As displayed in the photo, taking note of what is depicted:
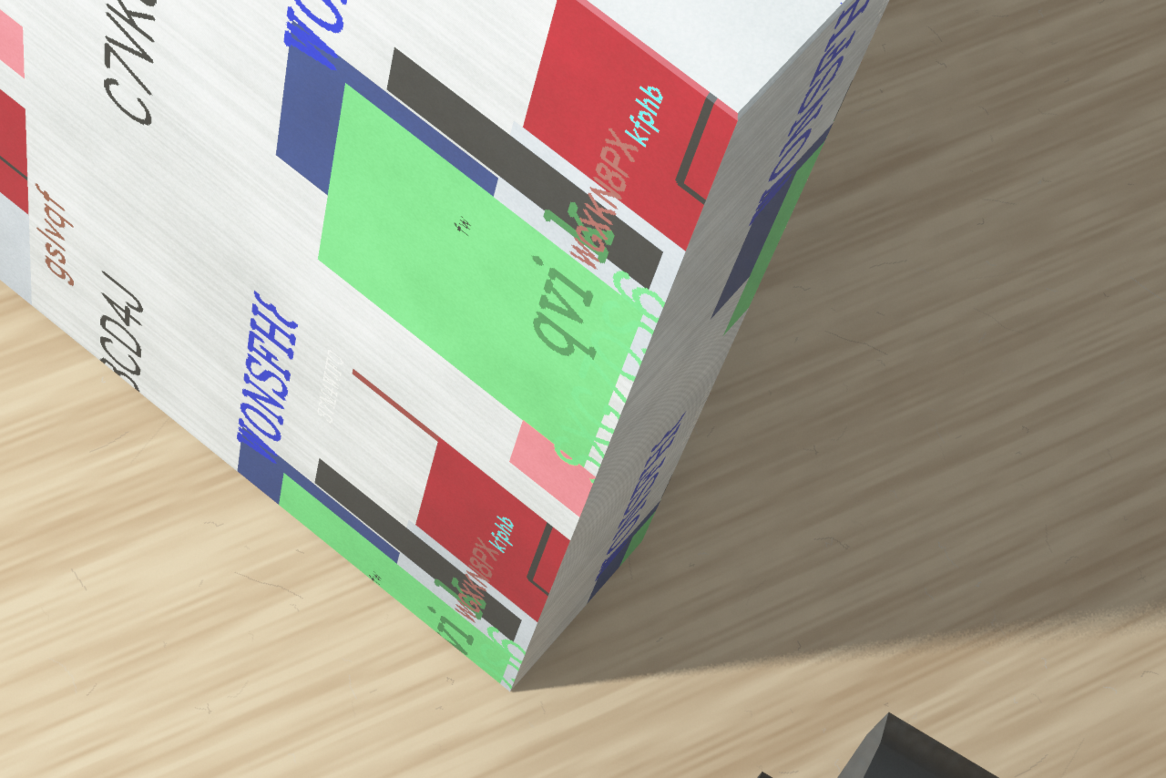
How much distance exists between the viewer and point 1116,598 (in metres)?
0.736

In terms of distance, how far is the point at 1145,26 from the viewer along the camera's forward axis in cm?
82.9

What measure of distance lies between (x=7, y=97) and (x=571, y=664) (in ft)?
0.670

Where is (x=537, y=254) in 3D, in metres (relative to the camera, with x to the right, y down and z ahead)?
(-0.009, -0.026, 0.528)

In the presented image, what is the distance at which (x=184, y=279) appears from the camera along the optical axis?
64.5 centimetres

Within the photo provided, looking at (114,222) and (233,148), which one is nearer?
(233,148)

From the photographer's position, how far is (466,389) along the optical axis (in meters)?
0.589

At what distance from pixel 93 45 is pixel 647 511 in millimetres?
191

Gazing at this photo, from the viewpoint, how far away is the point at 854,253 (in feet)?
2.536

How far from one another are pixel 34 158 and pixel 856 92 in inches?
10.32

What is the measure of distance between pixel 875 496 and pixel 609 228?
253 mm

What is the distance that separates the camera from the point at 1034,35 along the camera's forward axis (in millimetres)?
820

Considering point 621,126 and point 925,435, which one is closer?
point 621,126

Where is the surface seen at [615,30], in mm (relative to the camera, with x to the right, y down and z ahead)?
(6, -61, 458)

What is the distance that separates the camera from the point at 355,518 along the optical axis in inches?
26.76

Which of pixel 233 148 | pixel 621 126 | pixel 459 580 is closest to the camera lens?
pixel 621 126

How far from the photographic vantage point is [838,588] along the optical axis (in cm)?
72.3

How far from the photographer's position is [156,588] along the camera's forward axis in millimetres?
691

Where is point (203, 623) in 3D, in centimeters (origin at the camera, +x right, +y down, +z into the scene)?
(-9.7, 6.0, 68.9)

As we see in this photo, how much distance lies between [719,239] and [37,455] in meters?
0.257

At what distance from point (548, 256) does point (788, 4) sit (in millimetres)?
84

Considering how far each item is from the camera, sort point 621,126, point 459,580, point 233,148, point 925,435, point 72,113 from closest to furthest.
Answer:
point 621,126, point 233,148, point 72,113, point 459,580, point 925,435

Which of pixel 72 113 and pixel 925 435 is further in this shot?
pixel 925 435
